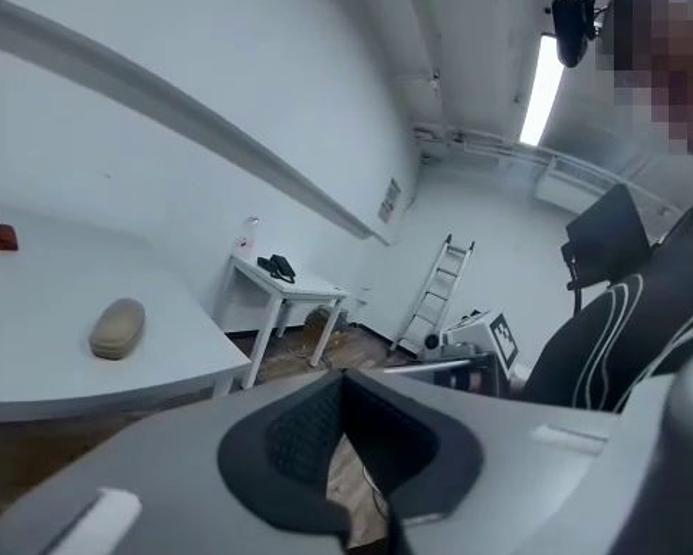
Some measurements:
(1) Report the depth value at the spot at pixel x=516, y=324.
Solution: 2.4 m.
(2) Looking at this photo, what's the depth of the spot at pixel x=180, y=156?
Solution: 0.9 m.
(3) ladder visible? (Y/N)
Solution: Y.
